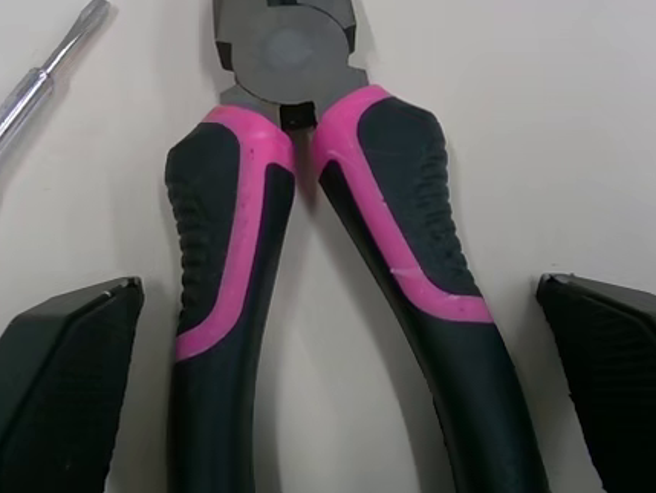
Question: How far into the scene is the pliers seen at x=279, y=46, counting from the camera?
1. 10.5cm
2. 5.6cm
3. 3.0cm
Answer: 1. 10.5cm

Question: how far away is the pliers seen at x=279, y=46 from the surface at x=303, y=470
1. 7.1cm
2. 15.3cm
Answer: 1. 7.1cm

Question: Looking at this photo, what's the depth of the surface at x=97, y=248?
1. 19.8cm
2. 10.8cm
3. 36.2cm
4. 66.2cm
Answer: 2. 10.8cm

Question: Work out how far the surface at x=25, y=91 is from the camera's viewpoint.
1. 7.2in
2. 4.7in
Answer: 2. 4.7in

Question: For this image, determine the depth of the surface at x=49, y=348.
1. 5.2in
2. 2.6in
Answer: 2. 2.6in

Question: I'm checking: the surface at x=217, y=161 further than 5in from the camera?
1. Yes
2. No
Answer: 2. No

